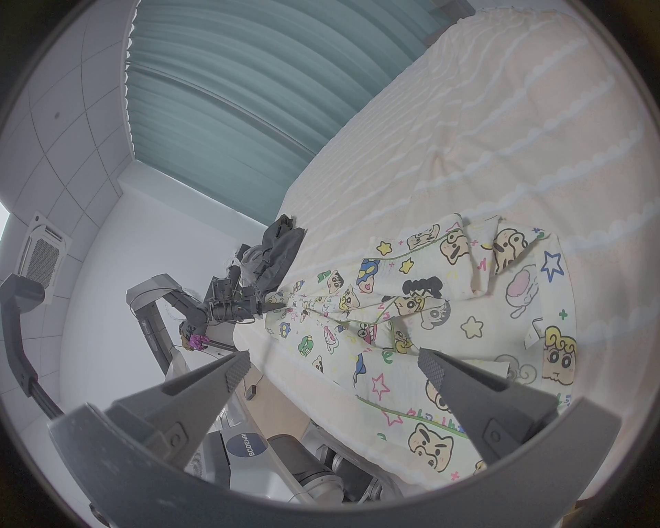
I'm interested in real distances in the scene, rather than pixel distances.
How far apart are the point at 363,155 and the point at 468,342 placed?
23.37 inches

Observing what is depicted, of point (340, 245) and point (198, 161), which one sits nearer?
point (340, 245)

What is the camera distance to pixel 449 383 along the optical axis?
62 mm

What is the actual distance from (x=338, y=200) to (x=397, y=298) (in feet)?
1.331

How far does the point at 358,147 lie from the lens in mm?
618

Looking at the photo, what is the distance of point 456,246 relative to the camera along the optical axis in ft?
0.530

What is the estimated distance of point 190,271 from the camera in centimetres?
227.8

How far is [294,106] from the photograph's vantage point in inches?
45.98

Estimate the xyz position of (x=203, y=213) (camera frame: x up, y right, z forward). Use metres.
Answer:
(0.765, -1.929, 2.327)

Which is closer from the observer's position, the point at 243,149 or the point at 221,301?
the point at 221,301

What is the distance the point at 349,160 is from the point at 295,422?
4.932 feet

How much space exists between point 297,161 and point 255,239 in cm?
154.5

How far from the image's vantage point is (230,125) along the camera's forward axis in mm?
1335

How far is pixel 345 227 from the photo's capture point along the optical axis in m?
0.428

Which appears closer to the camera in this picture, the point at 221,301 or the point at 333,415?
the point at 333,415

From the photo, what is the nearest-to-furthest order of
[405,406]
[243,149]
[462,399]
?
1. [462,399]
2. [405,406]
3. [243,149]

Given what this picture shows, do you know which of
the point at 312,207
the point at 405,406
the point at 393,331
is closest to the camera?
the point at 405,406

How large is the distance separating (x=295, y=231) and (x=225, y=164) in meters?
1.930

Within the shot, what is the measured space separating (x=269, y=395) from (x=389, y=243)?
5.490 ft

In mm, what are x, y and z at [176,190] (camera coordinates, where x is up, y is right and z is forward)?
(1128, -2357, 2093)

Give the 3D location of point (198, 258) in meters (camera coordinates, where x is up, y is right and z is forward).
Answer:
(0.077, -1.996, 2.348)

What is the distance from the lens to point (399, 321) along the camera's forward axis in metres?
0.211

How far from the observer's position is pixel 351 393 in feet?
0.694
